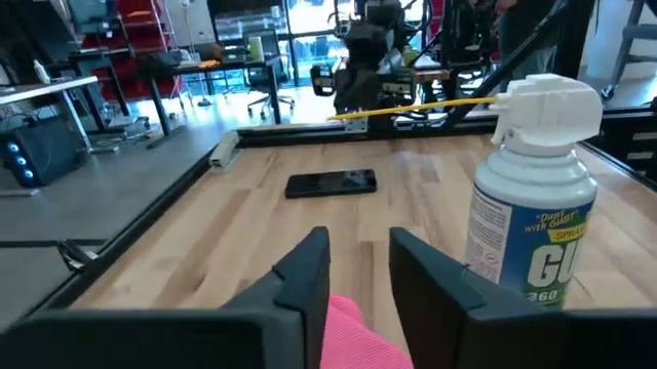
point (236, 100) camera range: 506.2 centimetres
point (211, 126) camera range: 429.5 centimetres
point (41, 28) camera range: 379.9 centimetres
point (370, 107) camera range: 52.5 centimetres
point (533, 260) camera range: 19.0 centimetres
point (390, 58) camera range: 53.1 centimetres
